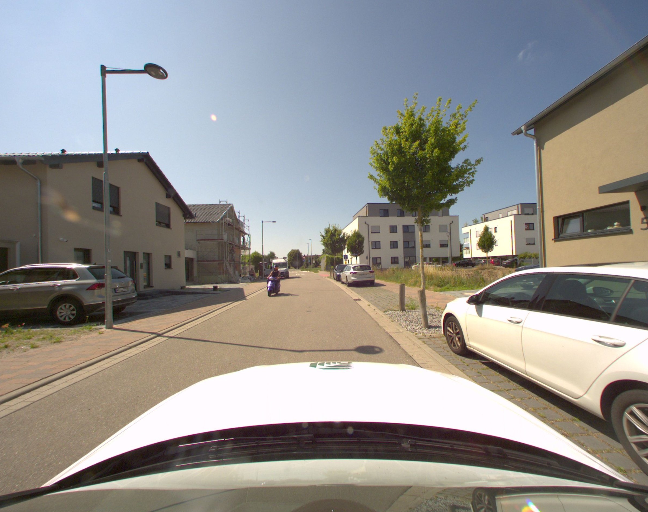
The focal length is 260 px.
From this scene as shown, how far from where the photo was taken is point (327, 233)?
30572mm

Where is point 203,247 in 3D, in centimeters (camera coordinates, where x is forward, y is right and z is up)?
(2608, -1182, 79)

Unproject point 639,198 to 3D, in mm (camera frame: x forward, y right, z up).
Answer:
(6515, 7950, 1415)

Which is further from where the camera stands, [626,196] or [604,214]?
[604,214]

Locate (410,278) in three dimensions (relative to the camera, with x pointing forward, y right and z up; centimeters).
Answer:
(1667, 559, -141)

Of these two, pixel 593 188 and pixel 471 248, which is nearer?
pixel 593 188

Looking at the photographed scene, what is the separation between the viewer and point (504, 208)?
180 feet

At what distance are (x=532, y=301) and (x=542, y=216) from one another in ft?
29.3

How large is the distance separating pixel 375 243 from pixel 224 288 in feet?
113

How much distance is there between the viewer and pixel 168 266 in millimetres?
17288

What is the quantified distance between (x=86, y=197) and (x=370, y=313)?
12.6 m

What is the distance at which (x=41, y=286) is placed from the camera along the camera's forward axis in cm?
685

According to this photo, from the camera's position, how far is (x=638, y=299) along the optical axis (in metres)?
1.87

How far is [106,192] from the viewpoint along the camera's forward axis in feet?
21.8

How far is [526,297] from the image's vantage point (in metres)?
2.91

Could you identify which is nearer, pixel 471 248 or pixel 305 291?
pixel 305 291

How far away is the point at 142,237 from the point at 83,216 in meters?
3.60

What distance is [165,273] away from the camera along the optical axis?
16.7 meters

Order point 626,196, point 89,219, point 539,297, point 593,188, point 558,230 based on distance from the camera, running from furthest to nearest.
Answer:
point 89,219 → point 558,230 → point 593,188 → point 626,196 → point 539,297

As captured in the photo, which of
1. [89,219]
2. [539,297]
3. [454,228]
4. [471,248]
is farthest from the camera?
[471,248]

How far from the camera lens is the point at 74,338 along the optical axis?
5596 mm

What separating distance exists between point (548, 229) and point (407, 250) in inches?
1553

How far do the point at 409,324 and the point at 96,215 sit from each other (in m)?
13.6
